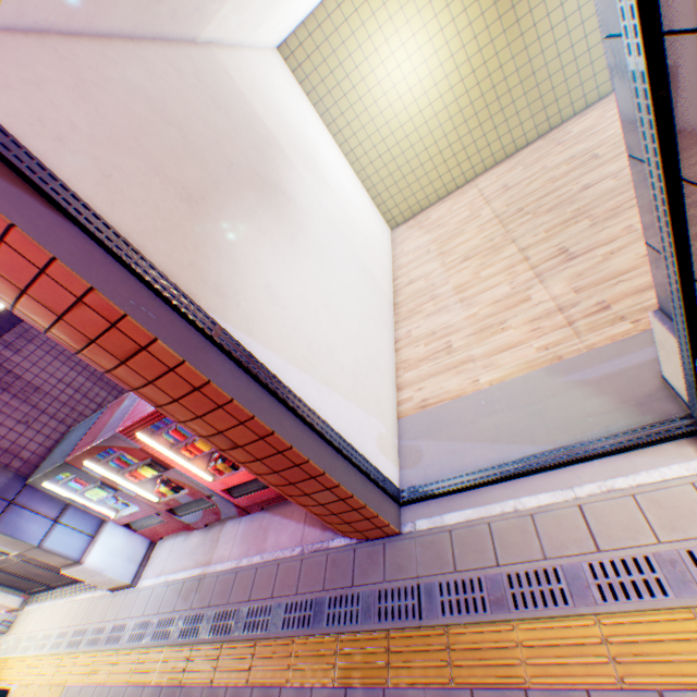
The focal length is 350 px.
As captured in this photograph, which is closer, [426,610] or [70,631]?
[426,610]

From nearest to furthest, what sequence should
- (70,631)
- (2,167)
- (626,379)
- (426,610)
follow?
(2,167)
(426,610)
(626,379)
(70,631)

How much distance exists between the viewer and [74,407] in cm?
566

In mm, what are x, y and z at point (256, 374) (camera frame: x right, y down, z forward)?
(-652, 181, 2469)

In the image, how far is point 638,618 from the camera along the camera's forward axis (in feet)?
6.76

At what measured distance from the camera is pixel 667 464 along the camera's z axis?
248 centimetres

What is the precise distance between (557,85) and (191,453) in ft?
30.4

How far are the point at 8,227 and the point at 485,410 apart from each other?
12.6ft

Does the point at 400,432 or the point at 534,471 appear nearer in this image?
the point at 534,471

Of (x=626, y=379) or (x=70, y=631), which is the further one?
(x=70, y=631)

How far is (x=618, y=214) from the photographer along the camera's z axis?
4.51 meters

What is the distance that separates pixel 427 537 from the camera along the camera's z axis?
10.3ft

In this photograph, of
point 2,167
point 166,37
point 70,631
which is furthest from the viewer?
point 70,631

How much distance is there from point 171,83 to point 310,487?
3844 mm

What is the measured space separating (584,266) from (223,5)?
497 centimetres

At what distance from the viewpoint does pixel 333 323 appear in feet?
13.1

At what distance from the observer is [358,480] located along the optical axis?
10.1 feet

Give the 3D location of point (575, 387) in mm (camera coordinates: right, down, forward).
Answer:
(2129, 362, 3268)

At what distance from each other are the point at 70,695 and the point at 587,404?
7078 millimetres

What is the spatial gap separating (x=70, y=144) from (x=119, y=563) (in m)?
5.66

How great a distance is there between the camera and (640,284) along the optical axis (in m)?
3.60

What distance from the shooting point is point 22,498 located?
4.64 metres

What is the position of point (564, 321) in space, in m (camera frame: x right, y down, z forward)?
(2.39, -0.30, 3.86)
